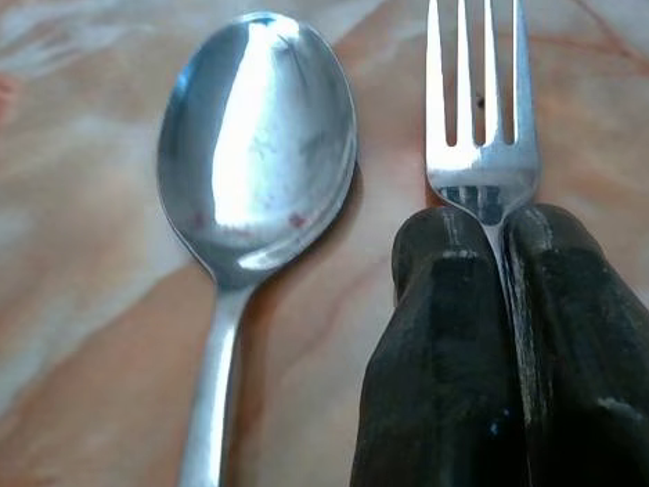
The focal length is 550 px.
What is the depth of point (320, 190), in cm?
10.8
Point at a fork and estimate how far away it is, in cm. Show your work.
Pixel: (487, 179)
Edge pixels: (424, 148), (536, 140)
Apparent span = √((536 − 424)² + (148 − 140)²) = 112 px
Actual span ≈ 2.6 cm
Distance from the camera = focal length × actual span ÷ apparent span = 550 × 2.6 ÷ 112 = 12.8 cm
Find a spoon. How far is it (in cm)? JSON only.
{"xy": [258, 150], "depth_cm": 11.0}
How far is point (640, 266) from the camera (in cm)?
10.8
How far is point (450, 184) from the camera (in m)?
0.12
